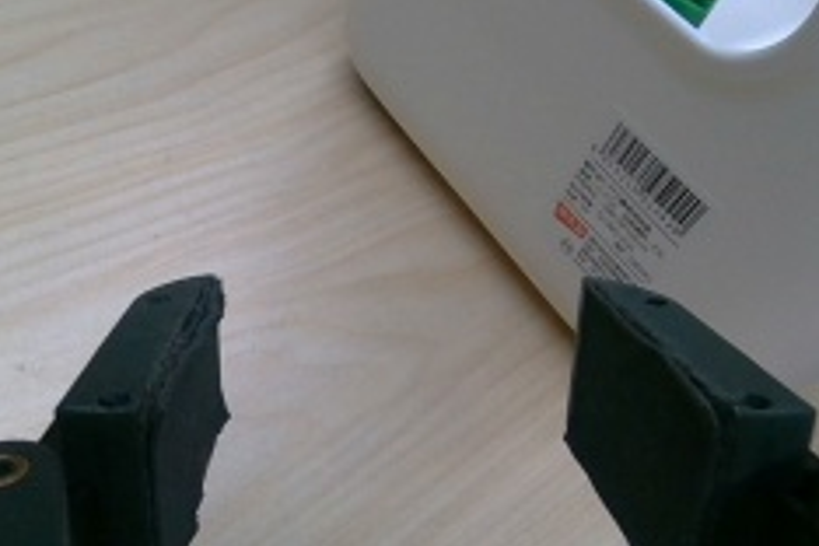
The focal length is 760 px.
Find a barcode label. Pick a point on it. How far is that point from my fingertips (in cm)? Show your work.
Where the fingertips would meet: pixel (405, 344), depth ≈ 11.2 cm
Barcode label: pixel (628, 152), depth ≈ 14.8 cm
Ahead = object depth - fingertip depth = 14.8 - 11.2 = 3.6 cm
Right of the fingertips ≈ 4.7 cm
Down from the fingertips ≈ -3.5 cm
Straight-line distance = √(ahead² + right² + down²) = √(3.6² + 4.7² + (-3.5)²) = 6.9 cm
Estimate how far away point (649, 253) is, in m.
0.154
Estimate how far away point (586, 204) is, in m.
0.162
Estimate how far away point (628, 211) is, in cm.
15.4
